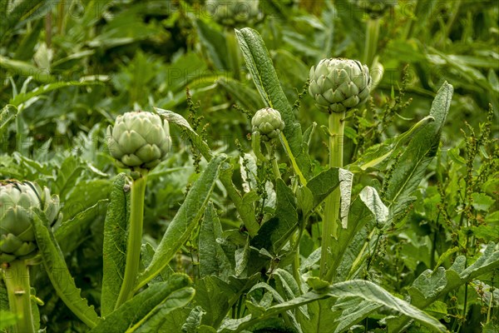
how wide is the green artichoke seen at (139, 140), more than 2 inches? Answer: yes
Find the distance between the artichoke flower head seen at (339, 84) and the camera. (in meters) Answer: Maybe 1.931 meters.
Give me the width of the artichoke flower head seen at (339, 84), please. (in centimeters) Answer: It measures about 9.7 centimeters.
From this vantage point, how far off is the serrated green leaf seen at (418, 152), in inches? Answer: It's 80.3 inches away.
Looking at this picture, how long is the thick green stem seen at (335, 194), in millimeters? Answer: 257 millimeters.
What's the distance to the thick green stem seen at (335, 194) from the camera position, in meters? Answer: Approximately 1.953 meters.
